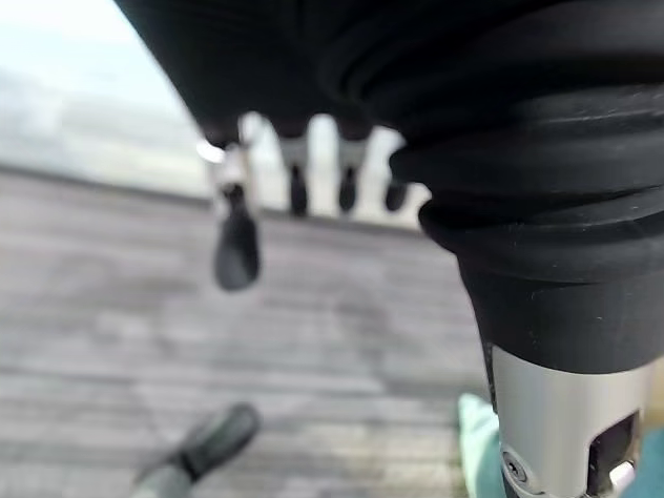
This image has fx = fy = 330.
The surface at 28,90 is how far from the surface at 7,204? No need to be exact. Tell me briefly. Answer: roughly 21cm
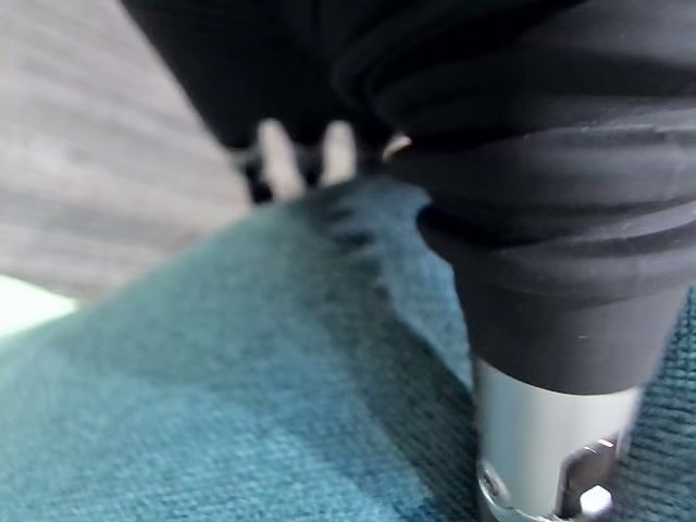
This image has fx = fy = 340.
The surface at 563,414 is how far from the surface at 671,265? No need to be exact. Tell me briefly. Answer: roughly 3cm
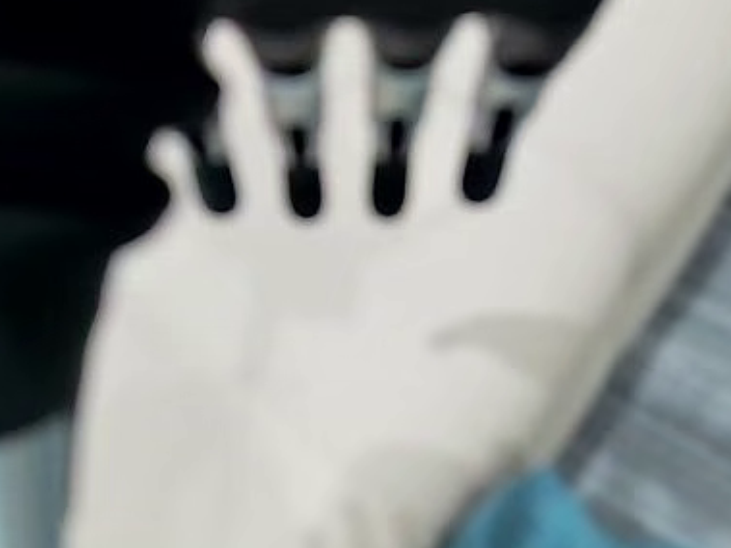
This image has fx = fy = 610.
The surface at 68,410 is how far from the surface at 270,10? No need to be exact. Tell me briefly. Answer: roughly 6cm
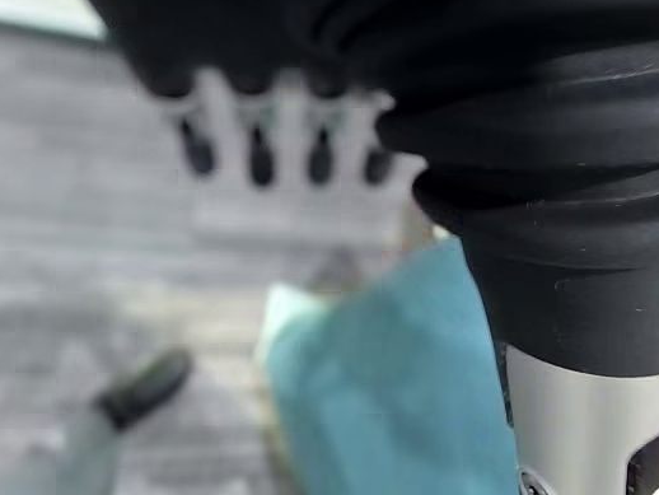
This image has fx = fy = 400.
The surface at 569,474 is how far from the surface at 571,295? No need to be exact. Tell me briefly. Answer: roughly 6cm
